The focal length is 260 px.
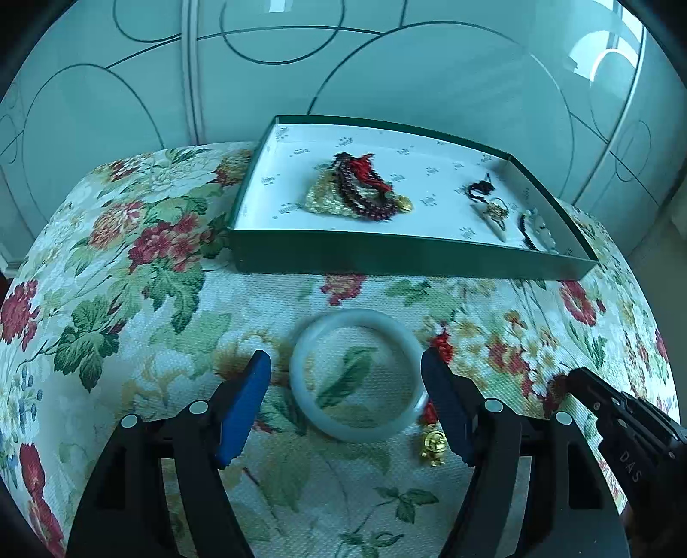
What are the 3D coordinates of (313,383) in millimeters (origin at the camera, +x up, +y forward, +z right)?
(-47, 122, -16)

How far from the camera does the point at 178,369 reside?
0.113 m

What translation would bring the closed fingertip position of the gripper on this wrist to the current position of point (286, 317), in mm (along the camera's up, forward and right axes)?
(18, 12, -33)

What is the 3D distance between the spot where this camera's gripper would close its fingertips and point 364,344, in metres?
0.014

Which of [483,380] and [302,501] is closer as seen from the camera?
[302,501]

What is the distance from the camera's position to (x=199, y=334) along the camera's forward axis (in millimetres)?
128

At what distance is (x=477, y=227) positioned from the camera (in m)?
0.219

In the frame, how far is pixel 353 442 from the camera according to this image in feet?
0.348

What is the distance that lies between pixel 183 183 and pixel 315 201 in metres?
0.144

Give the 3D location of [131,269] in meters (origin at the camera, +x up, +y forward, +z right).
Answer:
(0.013, 0.145, -0.157)

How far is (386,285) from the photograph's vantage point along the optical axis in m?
0.165

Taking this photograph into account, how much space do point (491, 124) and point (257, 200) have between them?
35.1 cm

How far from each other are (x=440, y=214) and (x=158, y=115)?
40.8 centimetres

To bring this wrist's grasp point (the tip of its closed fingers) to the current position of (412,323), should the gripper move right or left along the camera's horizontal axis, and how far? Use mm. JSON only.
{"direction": "right", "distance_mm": 39}

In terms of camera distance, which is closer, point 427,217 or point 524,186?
point 427,217

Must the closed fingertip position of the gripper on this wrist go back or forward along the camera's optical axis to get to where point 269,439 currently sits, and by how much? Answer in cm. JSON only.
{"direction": "back", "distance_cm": 2.8}

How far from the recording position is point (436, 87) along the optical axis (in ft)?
0.850

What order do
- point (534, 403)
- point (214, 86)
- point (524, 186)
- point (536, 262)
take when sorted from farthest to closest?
point (524, 186)
point (214, 86)
point (536, 262)
point (534, 403)

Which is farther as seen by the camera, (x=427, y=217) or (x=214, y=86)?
(x=214, y=86)

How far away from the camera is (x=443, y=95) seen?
26.8 centimetres

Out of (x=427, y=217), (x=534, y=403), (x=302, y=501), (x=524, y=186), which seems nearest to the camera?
(x=302, y=501)

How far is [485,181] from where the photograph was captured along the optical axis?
286 millimetres

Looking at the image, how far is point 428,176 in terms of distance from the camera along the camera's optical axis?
0.264 meters

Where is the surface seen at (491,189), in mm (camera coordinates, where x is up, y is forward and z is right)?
(118, 268, 176)

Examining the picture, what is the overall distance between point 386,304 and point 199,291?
0.377 ft

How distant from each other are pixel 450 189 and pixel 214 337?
25.9 centimetres

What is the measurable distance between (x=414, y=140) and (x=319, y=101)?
0.134 meters
